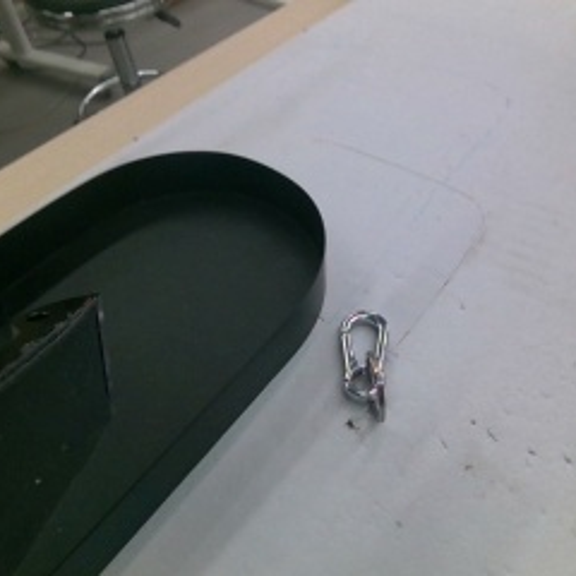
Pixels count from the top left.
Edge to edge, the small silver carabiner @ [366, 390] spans 18 millimeters.
